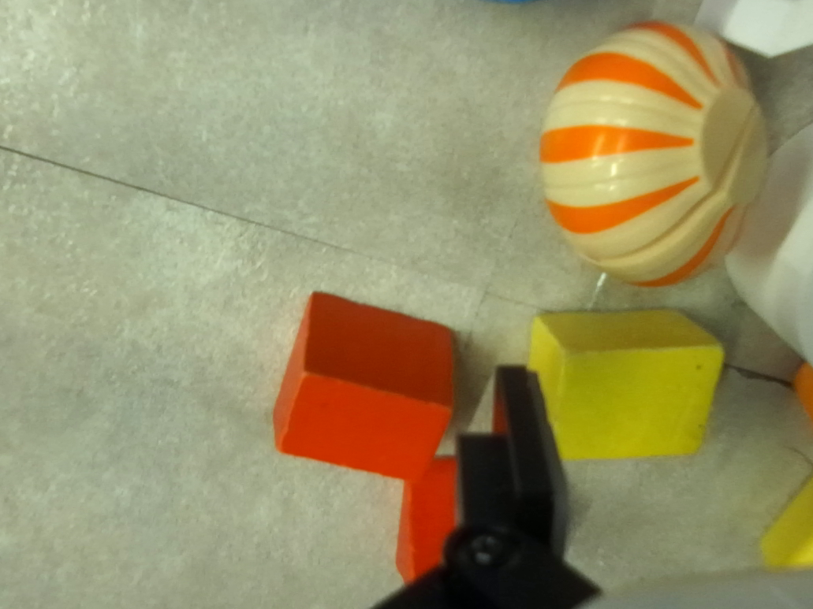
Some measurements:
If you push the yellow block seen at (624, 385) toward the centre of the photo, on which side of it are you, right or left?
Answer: right
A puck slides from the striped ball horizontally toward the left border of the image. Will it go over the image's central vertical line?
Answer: yes
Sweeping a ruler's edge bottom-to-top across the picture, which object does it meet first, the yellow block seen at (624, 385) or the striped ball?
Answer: the yellow block
